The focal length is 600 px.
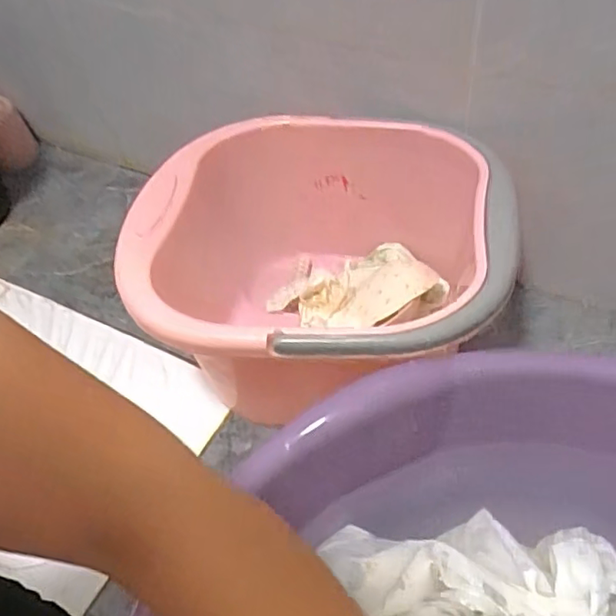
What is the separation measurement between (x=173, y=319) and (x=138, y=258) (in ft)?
0.371

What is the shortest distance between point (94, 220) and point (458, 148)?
654 mm

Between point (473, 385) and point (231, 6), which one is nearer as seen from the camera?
point (473, 385)

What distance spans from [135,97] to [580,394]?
892 mm

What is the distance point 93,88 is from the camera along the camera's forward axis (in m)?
1.079

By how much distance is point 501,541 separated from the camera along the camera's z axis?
1.556 feet

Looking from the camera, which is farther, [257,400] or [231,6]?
[231,6]

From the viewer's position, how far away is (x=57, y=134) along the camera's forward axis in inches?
45.76

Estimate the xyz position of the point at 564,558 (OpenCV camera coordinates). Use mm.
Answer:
(197, 192, 445)

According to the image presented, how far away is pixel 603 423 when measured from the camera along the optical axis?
476 millimetres

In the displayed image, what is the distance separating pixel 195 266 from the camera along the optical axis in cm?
81.5

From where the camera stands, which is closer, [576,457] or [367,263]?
[576,457]

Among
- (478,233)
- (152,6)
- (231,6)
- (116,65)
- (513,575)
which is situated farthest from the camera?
(116,65)

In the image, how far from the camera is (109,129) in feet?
3.678

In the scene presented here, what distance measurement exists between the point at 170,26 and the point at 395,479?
73.7 cm

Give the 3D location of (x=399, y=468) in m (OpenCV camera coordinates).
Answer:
(0.080, 0.140, 0.515)

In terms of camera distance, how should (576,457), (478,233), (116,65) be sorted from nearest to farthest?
(576,457)
(478,233)
(116,65)

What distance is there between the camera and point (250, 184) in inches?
30.40

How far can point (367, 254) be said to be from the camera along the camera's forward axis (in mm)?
805

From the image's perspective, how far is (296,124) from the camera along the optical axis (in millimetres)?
705

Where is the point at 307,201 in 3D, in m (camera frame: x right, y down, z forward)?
(0.000, -0.137, 0.779)

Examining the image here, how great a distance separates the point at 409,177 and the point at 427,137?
0.181 feet

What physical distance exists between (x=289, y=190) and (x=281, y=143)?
0.067 meters
